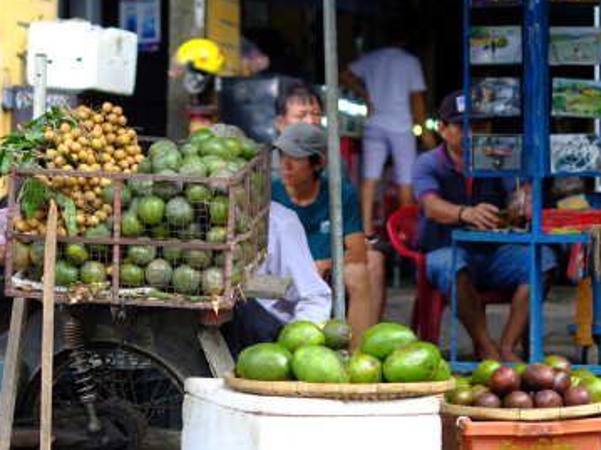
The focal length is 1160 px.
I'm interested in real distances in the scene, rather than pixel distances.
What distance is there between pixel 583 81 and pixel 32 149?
3189mm

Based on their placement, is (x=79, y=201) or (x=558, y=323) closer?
(x=79, y=201)

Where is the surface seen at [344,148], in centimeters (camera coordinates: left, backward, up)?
(-39, -1053, 69)

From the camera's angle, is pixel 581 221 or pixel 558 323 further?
pixel 558 323

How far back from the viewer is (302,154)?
5486mm

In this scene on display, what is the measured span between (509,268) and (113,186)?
3007mm

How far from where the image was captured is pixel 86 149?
4.17 metres

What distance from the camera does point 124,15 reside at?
1020 cm

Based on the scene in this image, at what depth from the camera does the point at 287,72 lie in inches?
439

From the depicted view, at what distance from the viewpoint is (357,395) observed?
12.6ft

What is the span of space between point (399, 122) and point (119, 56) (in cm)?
318

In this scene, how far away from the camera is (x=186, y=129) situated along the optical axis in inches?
308

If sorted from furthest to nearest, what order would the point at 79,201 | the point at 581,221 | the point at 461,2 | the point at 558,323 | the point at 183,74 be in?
the point at 461,2 → the point at 558,323 → the point at 183,74 → the point at 581,221 → the point at 79,201

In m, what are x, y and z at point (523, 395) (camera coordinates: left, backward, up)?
(-0.79, -4.21, -0.61)

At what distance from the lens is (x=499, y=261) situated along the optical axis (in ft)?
21.4

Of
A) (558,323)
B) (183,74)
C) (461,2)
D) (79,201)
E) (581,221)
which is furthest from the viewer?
(461,2)

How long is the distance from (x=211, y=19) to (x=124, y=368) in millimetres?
6236

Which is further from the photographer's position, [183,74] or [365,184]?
[365,184]

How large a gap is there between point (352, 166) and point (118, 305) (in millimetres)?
7012

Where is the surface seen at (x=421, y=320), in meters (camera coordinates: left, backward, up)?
(-0.69, -6.72, -0.55)

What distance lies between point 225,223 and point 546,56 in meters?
2.57

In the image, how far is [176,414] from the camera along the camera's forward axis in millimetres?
4685

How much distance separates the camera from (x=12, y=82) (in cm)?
790
